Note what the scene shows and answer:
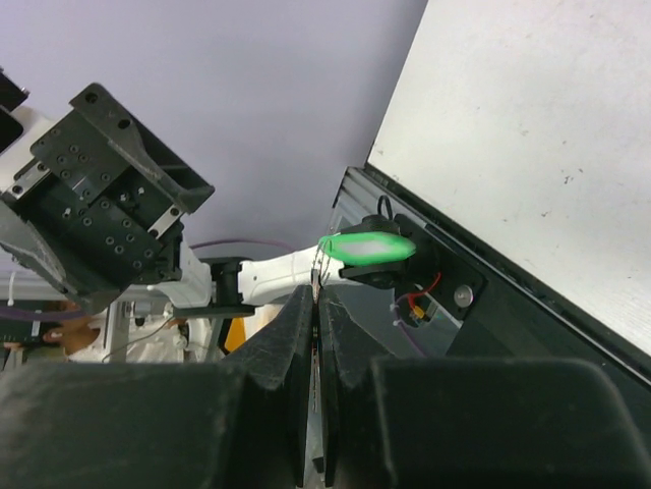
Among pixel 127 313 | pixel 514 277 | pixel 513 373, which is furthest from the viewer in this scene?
pixel 127 313

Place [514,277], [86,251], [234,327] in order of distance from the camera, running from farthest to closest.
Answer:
[234,327] > [514,277] > [86,251]

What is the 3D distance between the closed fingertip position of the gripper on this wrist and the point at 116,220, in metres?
0.169

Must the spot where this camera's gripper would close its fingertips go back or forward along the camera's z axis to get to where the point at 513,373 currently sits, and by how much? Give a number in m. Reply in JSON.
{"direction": "back", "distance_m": 0.116}

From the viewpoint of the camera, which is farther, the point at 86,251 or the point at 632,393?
the point at 632,393

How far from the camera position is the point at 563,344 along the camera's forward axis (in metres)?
0.417

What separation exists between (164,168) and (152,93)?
405 millimetres

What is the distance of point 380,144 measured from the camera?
0.723m

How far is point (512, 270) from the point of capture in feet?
1.577

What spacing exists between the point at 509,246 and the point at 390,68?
1.365 feet

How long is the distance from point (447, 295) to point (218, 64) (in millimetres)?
478

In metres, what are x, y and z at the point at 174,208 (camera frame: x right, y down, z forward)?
(-0.100, -0.023, 0.269)

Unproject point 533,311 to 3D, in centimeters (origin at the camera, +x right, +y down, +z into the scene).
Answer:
(23.7, 7.7, 44.9)

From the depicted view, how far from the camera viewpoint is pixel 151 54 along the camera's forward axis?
0.558m

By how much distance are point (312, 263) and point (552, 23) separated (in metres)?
0.402

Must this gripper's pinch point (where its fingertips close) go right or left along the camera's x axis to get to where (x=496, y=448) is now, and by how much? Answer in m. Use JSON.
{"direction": "right", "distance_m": 0.016}

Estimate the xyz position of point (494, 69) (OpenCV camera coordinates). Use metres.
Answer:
(0.226, -0.228, 0.523)

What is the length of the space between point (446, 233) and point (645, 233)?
240mm

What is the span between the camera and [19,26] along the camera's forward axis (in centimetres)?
48.5

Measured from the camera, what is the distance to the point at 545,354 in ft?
1.415

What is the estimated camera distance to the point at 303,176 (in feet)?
2.512

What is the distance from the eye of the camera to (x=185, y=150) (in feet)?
2.115

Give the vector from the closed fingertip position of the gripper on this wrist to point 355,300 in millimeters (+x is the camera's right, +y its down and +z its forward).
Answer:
(62, 86, 591)

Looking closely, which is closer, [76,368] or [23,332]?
[76,368]

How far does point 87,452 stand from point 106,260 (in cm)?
25.6

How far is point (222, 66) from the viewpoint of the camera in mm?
607

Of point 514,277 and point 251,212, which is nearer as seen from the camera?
point 514,277
